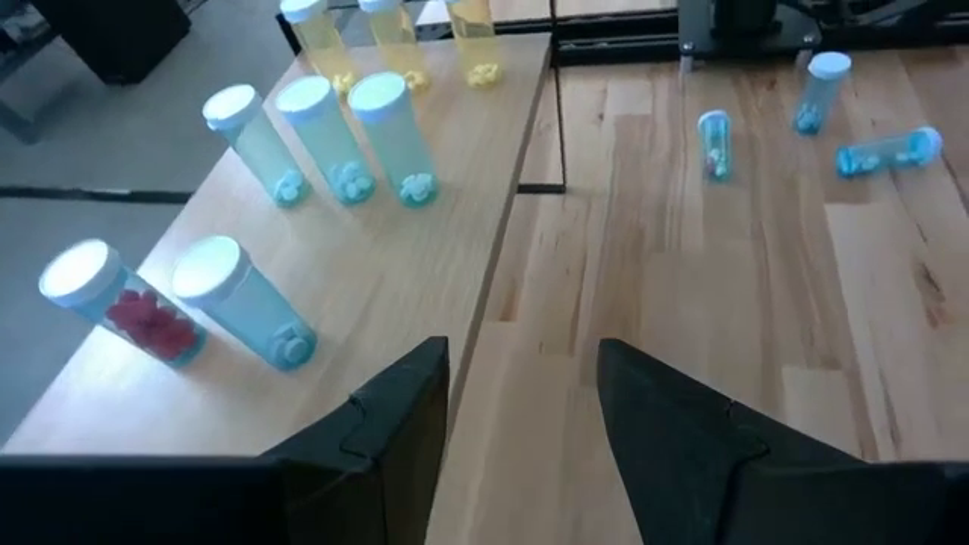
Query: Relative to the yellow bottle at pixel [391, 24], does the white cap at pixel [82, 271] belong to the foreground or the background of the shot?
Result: the foreground
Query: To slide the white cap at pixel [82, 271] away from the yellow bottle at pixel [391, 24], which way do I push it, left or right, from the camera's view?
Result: left
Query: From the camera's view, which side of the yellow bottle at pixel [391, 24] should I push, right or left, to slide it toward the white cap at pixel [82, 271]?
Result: right
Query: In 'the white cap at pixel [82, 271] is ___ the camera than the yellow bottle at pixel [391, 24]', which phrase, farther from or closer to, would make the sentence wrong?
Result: farther from
